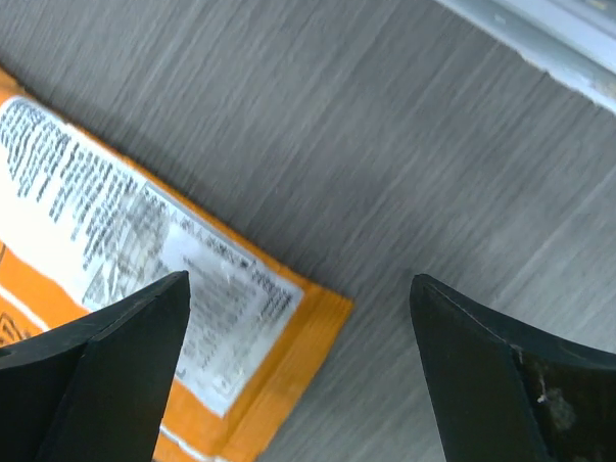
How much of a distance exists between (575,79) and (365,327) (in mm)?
114

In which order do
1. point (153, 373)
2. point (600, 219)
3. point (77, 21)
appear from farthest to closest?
1. point (77, 21)
2. point (600, 219)
3. point (153, 373)

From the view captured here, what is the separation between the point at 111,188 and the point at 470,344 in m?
0.137

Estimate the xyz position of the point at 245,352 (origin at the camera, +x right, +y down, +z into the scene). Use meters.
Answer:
(-0.024, 0.046, 0.152)

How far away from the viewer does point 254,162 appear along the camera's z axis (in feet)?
0.555

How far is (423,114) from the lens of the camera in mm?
151

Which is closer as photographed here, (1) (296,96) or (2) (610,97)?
(2) (610,97)

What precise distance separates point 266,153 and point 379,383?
103 mm

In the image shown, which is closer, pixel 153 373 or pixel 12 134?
pixel 153 373

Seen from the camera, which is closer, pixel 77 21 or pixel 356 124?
pixel 356 124

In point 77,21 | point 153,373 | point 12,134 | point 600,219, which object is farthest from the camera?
point 77,21

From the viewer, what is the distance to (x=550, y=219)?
0.140 meters

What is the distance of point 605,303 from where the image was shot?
0.135m

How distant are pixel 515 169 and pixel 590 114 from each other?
0.029 metres

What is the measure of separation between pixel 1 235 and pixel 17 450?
13.9 cm

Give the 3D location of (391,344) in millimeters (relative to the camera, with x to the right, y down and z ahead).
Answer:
(32, 44, 155)

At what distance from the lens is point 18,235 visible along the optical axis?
0.544 ft

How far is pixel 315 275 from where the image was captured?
162 millimetres

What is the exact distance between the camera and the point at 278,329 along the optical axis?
150 millimetres

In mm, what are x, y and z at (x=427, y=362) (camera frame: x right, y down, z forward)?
(39, 43, 130)

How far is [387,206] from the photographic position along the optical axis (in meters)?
0.155

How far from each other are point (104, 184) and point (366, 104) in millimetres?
107

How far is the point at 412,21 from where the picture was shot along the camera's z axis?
151 mm
